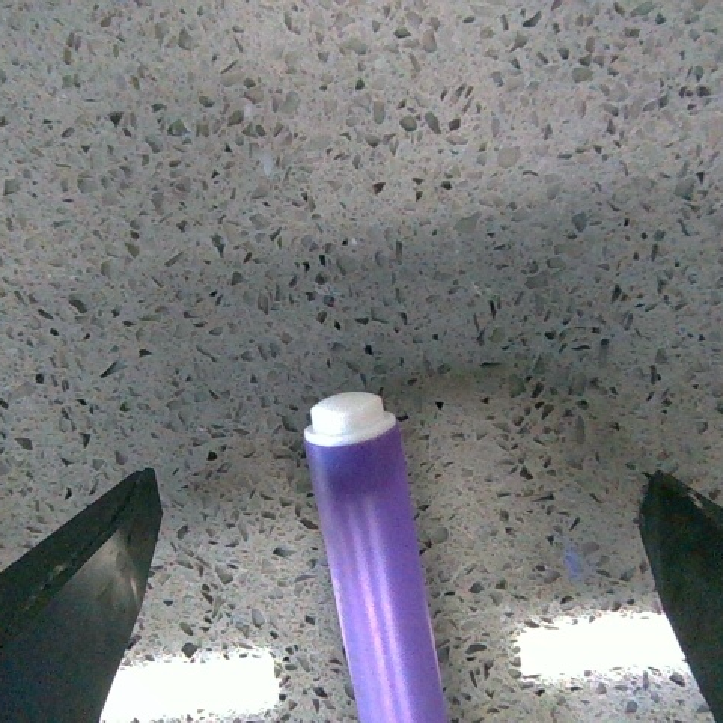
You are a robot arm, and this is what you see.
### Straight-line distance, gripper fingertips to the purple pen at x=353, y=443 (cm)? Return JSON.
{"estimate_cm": 1.4}

